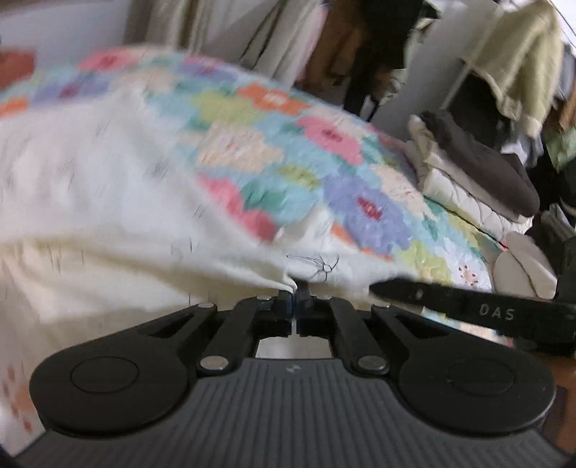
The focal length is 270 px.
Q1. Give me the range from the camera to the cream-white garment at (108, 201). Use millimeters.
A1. It's roughly 204 mm from the lens.

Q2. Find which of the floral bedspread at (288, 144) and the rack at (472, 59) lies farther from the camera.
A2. The rack is farther.

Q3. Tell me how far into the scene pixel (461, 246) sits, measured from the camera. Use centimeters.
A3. Maybe 44.9 cm.

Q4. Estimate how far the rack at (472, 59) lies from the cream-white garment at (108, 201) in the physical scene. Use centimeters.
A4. Somewhere around 134.2 cm.

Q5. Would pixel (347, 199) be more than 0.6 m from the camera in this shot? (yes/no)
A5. no

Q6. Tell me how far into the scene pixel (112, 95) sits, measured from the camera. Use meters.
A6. 0.345 m, roughly.

